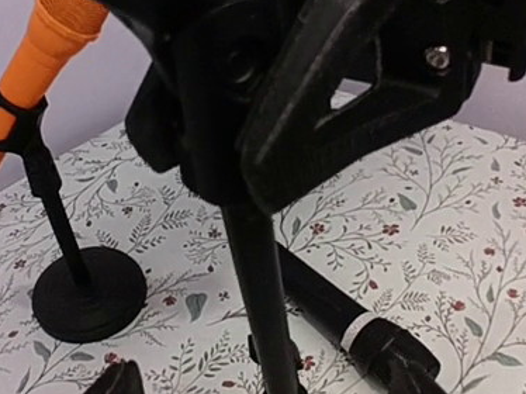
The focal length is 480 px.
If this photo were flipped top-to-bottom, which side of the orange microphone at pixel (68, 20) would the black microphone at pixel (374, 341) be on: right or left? Right.
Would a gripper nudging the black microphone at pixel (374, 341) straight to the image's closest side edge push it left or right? Right.
